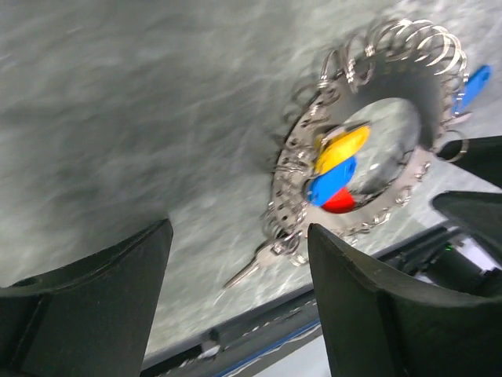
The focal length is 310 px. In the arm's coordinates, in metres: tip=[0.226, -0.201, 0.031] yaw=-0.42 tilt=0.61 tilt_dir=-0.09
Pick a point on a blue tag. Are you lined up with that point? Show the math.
Blue tag: pixel (326, 184)
Where the gripper would land if lowered vertically: (216, 201)
Error right in the image ~ 0.071 m
Error up in the image ~ -0.011 m (as if seen from straight overhead; perspective puts the point's pixel above the landing spot)
Image right, in the arm's axes = (cos(yaw), sin(yaw)) = (cos(-0.42), sin(-0.42)) = (0.913, -0.408)
Image up, in the arm's axes = (-sin(yaw), cos(yaw)) = (0.408, 0.913)
Move = error right * image right + error up * image up = 0.071 * (0.913, -0.408) + (-0.011) * (0.408, 0.913) = (0.060, -0.039) m
Goal = tip + move = (0.226, -0.201) + (0.060, -0.039) = (0.286, -0.240) m
Distance to move = sqrt(0.060**2 + (-0.039)**2) = 0.072 m
Lined up (within 0.02 m)? 0.072 >= 0.02, so no
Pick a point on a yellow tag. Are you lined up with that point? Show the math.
Yellow tag: pixel (342, 147)
Where the gripper would land if lowered vertically: (216, 201)
Error right in the image ~ 0.075 m
Error up in the image ~ 0.015 m
Image right, in the arm's axes = (cos(yaw), sin(yaw)) = (cos(-0.42), sin(-0.42)) = (0.913, -0.408)
Image up, in the arm's axes = (-sin(yaw), cos(yaw)) = (0.408, 0.913)
Move = error right * image right + error up * image up = 0.075 * (0.913, -0.408) + 0.015 * (0.408, 0.913) = (0.075, -0.017) m
Goal = tip + move = (0.226, -0.201) + (0.075, -0.017) = (0.301, -0.218) m
Distance to move = sqrt(0.075**2 + (-0.017)**2) = 0.077 m
Lined up (within 0.02 m)? 0.077 >= 0.02, so no
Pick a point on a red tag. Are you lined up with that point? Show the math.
Red tag: pixel (342, 203)
Where the gripper would land if lowered vertically: (216, 201)
Error right in the image ~ 0.097 m
Error up in the image ~ -0.044 m
Image right, in the arm's axes = (cos(yaw), sin(yaw)) = (cos(-0.42), sin(-0.42)) = (0.913, -0.408)
Image up, in the arm's axes = (-sin(yaw), cos(yaw)) = (0.408, 0.913)
Move = error right * image right + error up * image up = 0.097 * (0.913, -0.408) + (-0.044) * (0.408, 0.913) = (0.071, -0.080) m
Goal = tip + move = (0.226, -0.201) + (0.071, -0.080) = (0.297, -0.281) m
Distance to move = sqrt(0.071**2 + (-0.080)**2) = 0.107 m
Lined up (within 0.02 m)? 0.107 >= 0.02, so no
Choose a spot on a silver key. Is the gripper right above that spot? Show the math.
Silver key: pixel (263, 258)
Where the gripper would land if lowered vertically: (216, 201)
Error right in the image ~ 0.034 m
Error up in the image ~ -0.074 m
Image right, in the arm's axes = (cos(yaw), sin(yaw)) = (cos(-0.42), sin(-0.42)) = (0.913, -0.408)
Image up, in the arm's axes = (-sin(yaw), cos(yaw)) = (0.408, 0.913)
Move = error right * image right + error up * image up = 0.034 * (0.913, -0.408) + (-0.074) * (0.408, 0.913) = (0.001, -0.081) m
Goal = tip + move = (0.226, -0.201) + (0.001, -0.081) = (0.227, -0.282) m
Distance to move = sqrt(0.001**2 + (-0.081)**2) = 0.081 m
Lined up (within 0.02 m)? 0.081 >= 0.02, so no
